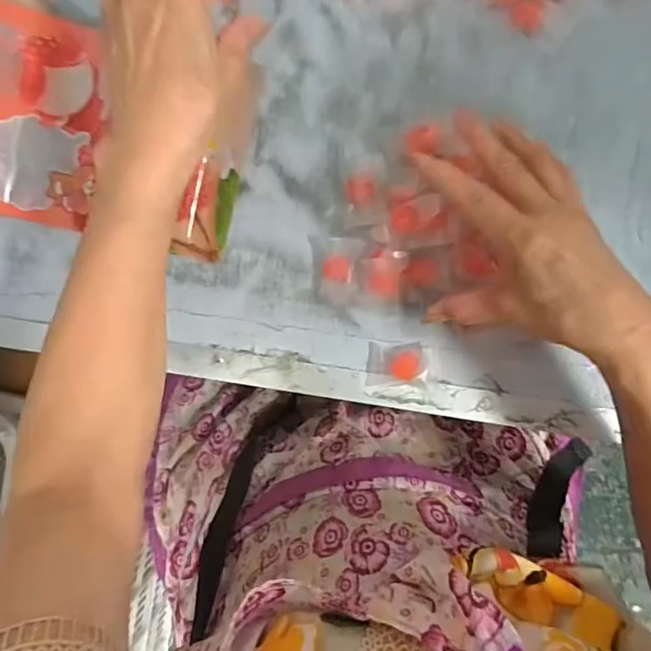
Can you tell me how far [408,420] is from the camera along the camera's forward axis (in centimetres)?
45.0

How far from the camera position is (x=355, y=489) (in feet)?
1.244

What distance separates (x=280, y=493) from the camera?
0.399m

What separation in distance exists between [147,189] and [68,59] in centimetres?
21.6

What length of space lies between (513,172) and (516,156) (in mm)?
14

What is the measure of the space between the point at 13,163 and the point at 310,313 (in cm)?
26.7

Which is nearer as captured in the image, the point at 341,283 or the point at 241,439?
the point at 341,283

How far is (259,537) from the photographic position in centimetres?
38.4

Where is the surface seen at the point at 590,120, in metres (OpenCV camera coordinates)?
(0.193, -0.150, 0.357)

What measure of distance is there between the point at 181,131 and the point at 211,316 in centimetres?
16.4

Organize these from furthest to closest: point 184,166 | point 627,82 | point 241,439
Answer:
point 241,439
point 627,82
point 184,166

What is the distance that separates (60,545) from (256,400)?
282 millimetres

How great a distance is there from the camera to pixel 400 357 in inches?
14.43

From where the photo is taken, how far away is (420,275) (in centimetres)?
36.6

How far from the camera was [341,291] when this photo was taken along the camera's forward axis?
36.8 cm

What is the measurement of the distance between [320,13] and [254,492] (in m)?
0.393

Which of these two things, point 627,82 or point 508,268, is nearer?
point 508,268

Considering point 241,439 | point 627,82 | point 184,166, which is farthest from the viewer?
point 241,439

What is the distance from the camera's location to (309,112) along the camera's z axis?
1.228 feet

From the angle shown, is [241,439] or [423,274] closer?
[423,274]

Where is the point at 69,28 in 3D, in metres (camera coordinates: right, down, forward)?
(-0.201, -0.233, 0.383)

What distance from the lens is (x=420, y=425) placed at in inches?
17.57

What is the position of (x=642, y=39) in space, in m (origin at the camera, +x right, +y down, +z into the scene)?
(0.225, -0.203, 0.347)
